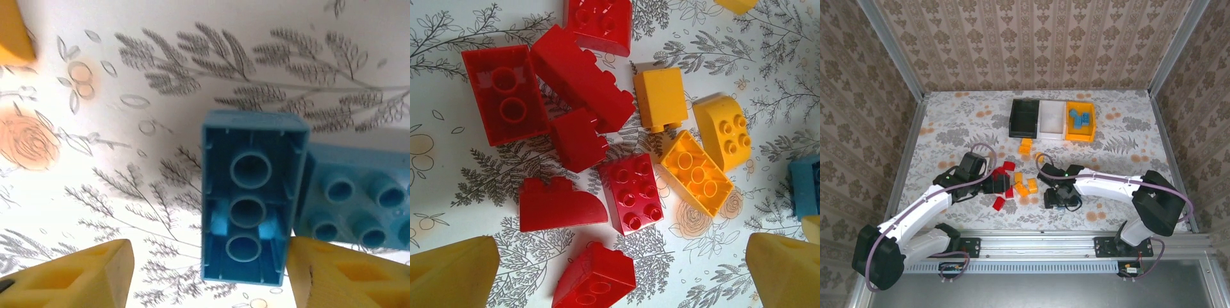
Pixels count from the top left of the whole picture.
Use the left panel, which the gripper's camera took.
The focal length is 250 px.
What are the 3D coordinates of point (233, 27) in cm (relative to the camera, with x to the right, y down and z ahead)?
(0.9, -4.3, 8.5)

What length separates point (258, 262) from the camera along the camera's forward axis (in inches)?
4.01

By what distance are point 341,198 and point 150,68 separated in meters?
0.081

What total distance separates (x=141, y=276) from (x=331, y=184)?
10.9 centimetres

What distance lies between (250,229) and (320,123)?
0.048 m

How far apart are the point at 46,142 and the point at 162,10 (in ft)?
0.243

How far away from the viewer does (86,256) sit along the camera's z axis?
0.076 m

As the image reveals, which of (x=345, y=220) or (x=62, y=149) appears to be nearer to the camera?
(x=345, y=220)

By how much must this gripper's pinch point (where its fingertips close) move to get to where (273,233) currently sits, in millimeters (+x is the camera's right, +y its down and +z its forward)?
(26, -3, 9)

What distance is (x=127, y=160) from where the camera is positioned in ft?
0.353

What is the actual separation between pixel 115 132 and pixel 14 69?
46mm

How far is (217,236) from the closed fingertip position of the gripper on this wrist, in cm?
1.3

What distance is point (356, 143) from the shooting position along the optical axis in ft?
0.314

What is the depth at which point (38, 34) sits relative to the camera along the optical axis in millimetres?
91

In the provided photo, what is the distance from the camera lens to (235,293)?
13.3cm

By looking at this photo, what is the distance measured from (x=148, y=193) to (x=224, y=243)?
40 mm

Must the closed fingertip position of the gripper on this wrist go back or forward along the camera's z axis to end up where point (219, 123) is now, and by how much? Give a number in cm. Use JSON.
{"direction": "back", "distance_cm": 1.8}

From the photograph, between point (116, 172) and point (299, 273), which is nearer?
point (299, 273)

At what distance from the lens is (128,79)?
0.094 metres

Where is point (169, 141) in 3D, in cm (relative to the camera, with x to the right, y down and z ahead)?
(-1.5, -0.5, 10.3)

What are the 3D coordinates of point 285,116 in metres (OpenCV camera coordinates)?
(0.027, -0.013, 0.087)

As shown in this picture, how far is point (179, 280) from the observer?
132 mm

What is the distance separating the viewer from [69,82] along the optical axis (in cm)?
9.7

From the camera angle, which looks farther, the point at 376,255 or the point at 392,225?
the point at 376,255

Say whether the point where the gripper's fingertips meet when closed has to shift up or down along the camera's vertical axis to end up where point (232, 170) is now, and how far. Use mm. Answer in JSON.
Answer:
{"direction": "up", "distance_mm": 30}
